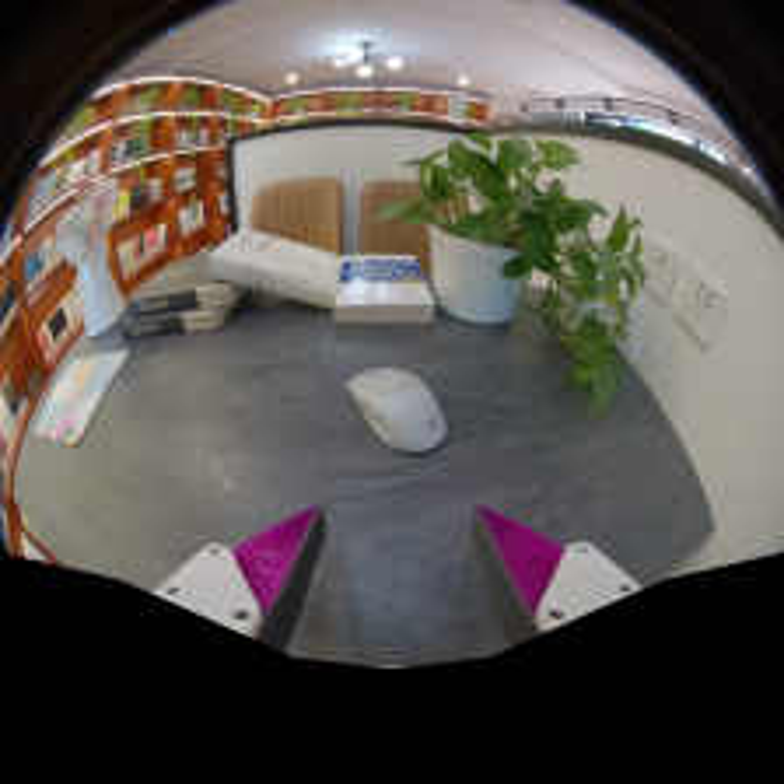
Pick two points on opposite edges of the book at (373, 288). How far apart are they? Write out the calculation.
Actual size ≈ 13.7 cm
Edges: (337, 288), (428, 288)
Size in the image = 428 - 337 = 91 px
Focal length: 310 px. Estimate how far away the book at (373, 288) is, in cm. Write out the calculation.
Depth = focal length × actual size / size in the image = 310 × 13.7 / 91 = 46.7 cm
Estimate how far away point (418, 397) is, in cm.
27.2
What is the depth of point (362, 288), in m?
0.44
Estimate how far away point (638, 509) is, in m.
0.22
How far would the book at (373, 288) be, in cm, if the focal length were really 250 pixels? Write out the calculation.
Depth = focal length × actual size / size in the image = 250 × 13.7 / 91 = 37.6 cm
